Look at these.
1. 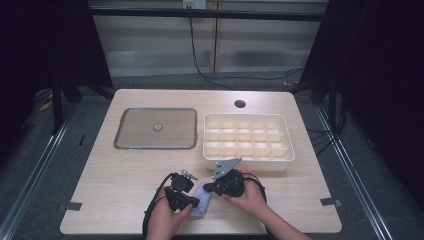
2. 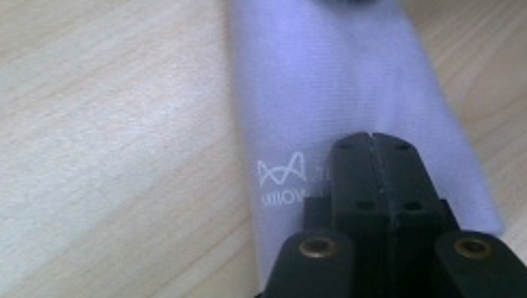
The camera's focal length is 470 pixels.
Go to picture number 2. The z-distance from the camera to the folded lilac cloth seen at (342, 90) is 94 millimetres.
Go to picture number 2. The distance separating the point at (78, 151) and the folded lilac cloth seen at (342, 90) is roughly 67 millimetres.
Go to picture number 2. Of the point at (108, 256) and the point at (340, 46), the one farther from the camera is the point at (108, 256).
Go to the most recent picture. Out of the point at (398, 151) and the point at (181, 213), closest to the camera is the point at (398, 151).
